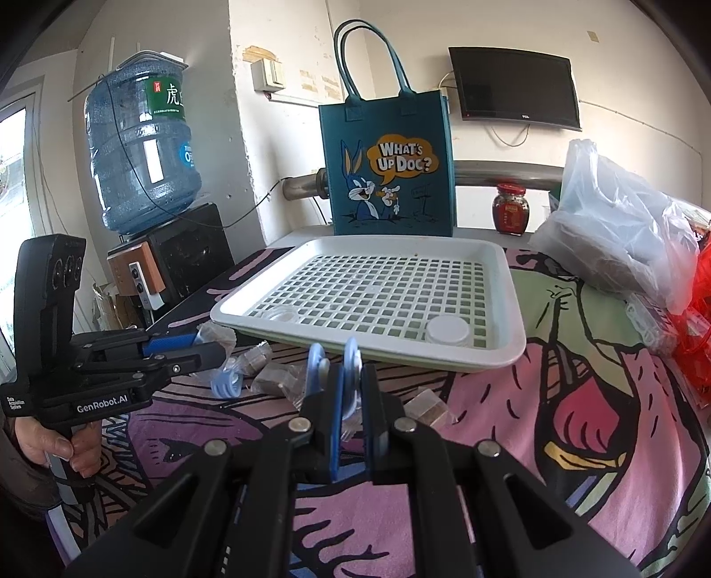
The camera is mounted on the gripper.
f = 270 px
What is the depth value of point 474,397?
The camera is 18.1 cm from point 474,397.

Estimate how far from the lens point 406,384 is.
Close to 20.6 cm.

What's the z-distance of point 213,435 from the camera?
Its depth is about 17.7 cm.

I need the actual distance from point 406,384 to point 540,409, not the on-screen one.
That's roughly 10.9 cm.

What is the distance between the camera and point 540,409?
About 15.3 cm.

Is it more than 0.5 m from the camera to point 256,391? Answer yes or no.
no

